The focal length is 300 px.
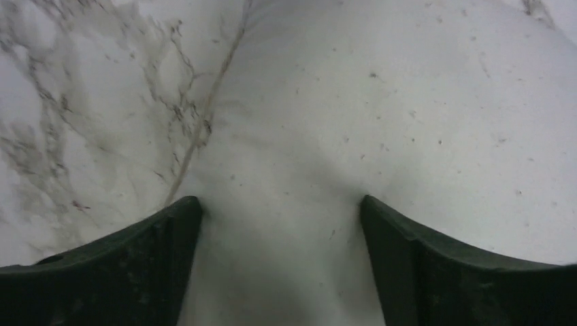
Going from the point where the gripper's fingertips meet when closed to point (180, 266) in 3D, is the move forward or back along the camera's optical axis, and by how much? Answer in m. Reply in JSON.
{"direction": "back", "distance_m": 0.026}

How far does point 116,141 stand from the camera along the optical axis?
0.256 m

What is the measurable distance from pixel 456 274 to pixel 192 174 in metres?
0.129

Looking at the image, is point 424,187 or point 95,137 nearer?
point 424,187

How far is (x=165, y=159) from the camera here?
263 millimetres

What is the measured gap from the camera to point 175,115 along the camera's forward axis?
0.267 metres

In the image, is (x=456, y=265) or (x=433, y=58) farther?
(x=433, y=58)

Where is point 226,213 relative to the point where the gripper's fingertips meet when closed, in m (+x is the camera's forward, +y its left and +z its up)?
(-0.009, 0.025, -0.004)

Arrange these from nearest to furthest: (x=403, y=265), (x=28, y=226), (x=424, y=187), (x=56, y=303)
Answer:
1. (x=56, y=303)
2. (x=403, y=265)
3. (x=424, y=187)
4. (x=28, y=226)

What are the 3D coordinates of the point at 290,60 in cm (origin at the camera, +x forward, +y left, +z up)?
(15.0, 0.0, 5.3)

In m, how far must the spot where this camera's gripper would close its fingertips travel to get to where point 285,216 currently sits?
0.014

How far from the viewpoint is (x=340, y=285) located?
0.136m

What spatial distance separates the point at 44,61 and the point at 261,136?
0.762 ft

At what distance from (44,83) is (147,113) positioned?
3.37 inches

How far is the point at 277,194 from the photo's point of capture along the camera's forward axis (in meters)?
0.138

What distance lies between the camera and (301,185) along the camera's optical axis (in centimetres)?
13.8

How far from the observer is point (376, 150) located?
0.137 meters

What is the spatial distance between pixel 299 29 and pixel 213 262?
125mm

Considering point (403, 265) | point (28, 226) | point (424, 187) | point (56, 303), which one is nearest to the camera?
point (56, 303)

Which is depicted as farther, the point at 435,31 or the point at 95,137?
the point at 95,137

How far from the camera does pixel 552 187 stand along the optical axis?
5.36 inches

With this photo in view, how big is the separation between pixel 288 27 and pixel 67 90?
0.213m

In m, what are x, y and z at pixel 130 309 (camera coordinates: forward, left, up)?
(0.086, 0.047, -0.043)

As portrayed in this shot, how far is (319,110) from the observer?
0.141 m

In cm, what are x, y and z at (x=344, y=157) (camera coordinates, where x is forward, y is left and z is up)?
(13.7, -2.5, 0.4)

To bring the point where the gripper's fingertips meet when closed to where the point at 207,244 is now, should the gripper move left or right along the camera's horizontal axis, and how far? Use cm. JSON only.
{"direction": "left", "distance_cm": 3.5}

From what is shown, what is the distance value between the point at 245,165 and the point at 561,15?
1.556 feet
